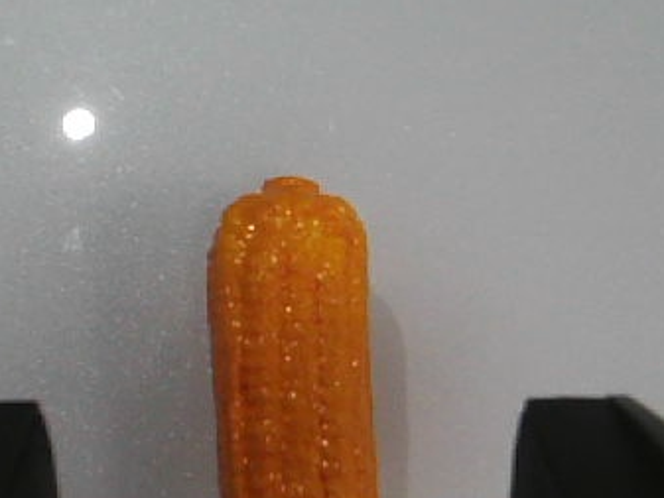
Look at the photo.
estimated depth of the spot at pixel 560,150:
32.8 centimetres.
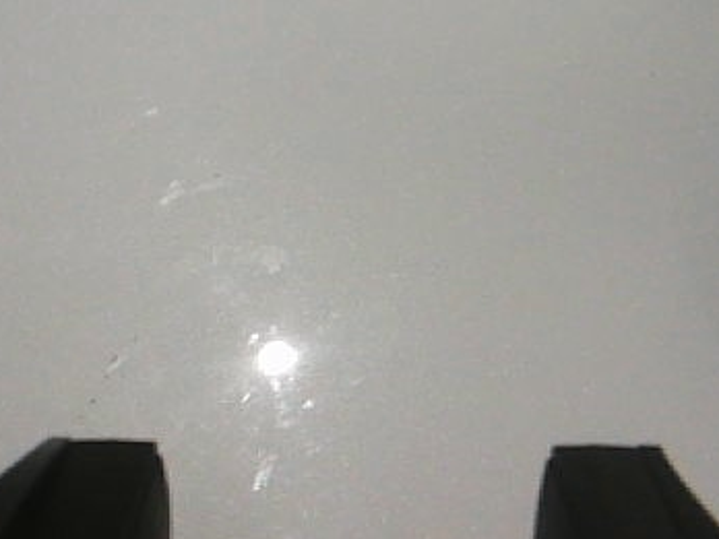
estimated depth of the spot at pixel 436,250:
39.6 centimetres.
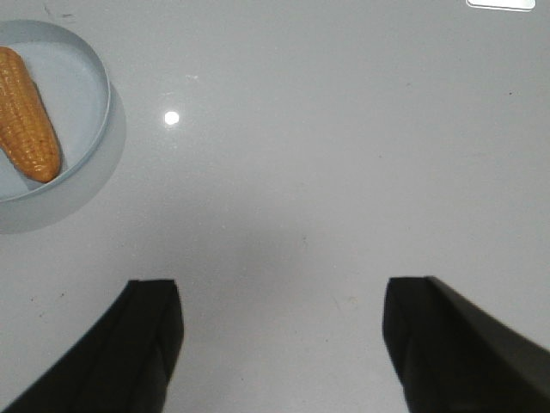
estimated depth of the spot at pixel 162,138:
39.2 centimetres.
